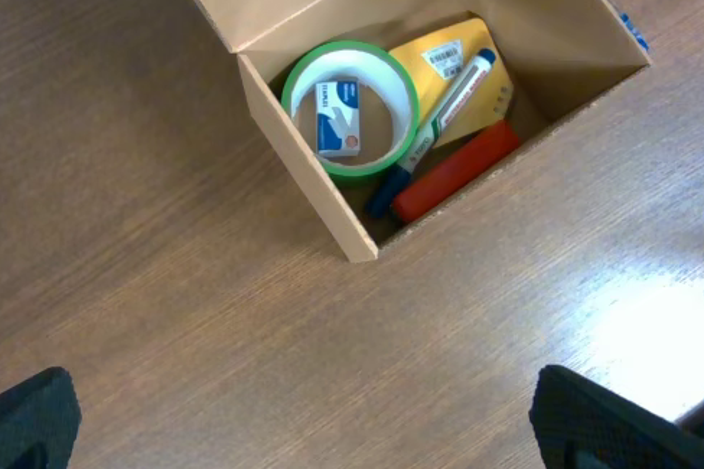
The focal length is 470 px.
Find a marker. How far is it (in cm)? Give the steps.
Location: (465, 84)
Endpoints: (371, 215), (490, 49)
Size in pixels = √((490 − 371)² + (215 − 49)²) = 204 px
Actual size ≈ 15.0 cm
Depth = focal length × actual size / size in pixels = 470 × 15.0 / 204 = 34.6 cm
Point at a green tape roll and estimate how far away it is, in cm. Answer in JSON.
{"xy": [349, 58], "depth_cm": 31.4}
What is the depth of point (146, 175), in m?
0.343
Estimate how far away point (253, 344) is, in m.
0.334
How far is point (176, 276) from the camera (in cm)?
33.7
